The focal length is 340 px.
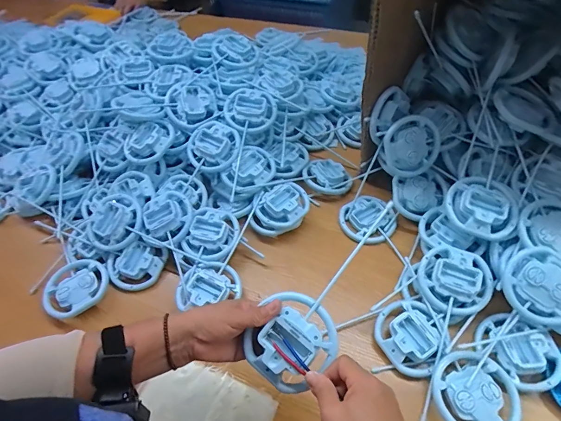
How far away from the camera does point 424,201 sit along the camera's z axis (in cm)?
60.6

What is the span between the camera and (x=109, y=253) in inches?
24.13

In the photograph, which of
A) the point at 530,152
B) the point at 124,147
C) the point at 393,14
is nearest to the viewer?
the point at 393,14

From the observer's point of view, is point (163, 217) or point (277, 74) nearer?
point (163, 217)

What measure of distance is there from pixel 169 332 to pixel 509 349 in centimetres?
44.3

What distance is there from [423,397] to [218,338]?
295 mm

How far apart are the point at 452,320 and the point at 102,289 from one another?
56.9 centimetres

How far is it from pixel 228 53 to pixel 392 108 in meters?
0.39

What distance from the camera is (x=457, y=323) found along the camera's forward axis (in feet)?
1.65

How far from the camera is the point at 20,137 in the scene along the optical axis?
0.81m

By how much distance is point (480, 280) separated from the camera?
0.49 metres

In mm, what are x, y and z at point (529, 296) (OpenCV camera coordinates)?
(343, 119, 465)

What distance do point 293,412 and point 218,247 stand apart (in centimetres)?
27.8

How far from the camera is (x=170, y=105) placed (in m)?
0.69

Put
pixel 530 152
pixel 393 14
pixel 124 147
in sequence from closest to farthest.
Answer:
pixel 393 14, pixel 530 152, pixel 124 147

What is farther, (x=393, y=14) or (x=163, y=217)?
(x=163, y=217)

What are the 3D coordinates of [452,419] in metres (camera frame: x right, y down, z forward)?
(0.214, 0.261, 0.420)

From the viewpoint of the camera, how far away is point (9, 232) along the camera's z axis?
72.1 centimetres

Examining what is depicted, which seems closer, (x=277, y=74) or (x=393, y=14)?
(x=393, y=14)

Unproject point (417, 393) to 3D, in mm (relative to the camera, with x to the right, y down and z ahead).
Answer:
(187, 249, 459)

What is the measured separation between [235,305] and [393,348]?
0.806ft

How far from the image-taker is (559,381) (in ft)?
1.42

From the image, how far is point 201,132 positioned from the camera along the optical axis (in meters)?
0.64
